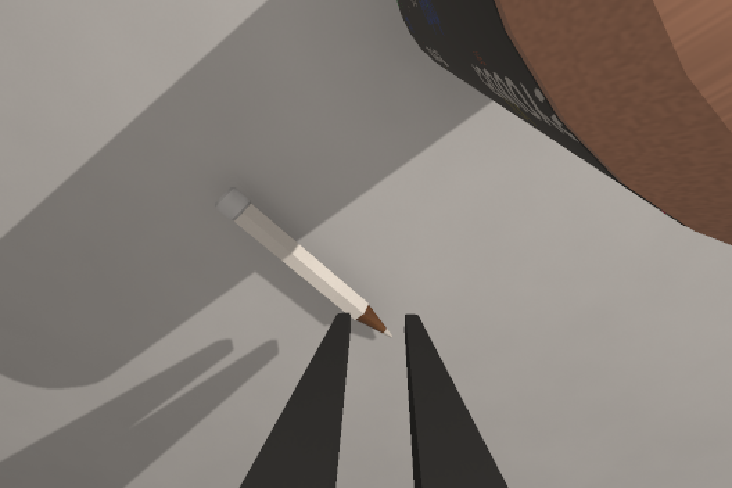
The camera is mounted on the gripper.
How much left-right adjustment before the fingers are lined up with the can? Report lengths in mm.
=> Roughly 12 millimetres right.
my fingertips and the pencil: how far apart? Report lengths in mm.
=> Around 44 millimetres to the pencil.
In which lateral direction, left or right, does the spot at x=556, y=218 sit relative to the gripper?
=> Right!
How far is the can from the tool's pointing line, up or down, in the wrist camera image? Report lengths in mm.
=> Looks like 86 millimetres up.
